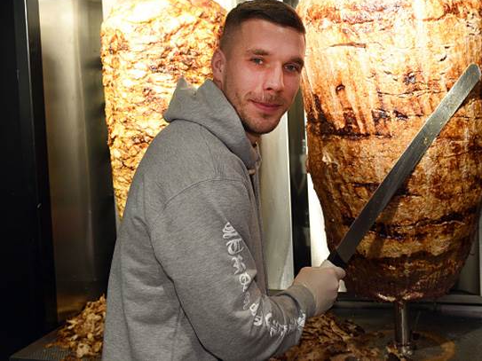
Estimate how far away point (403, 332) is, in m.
2.50
